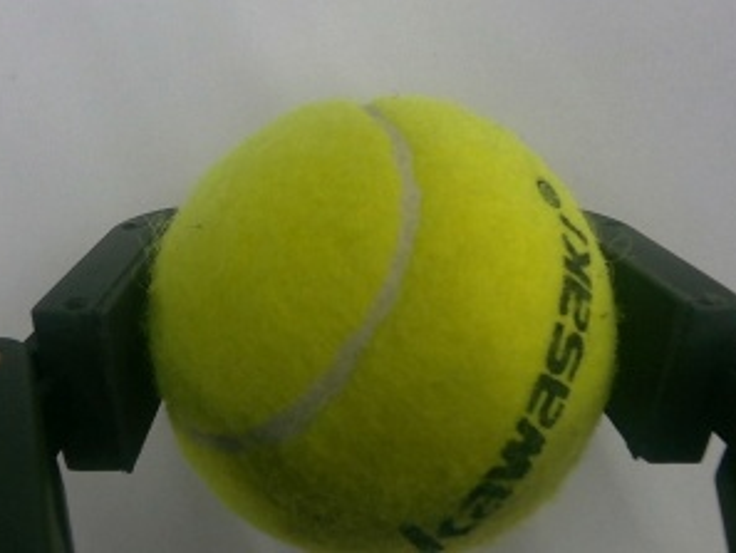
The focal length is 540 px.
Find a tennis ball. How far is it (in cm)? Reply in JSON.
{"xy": [382, 326], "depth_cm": 6.2}
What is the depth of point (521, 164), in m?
0.074
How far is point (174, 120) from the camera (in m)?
0.117
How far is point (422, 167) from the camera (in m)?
0.069
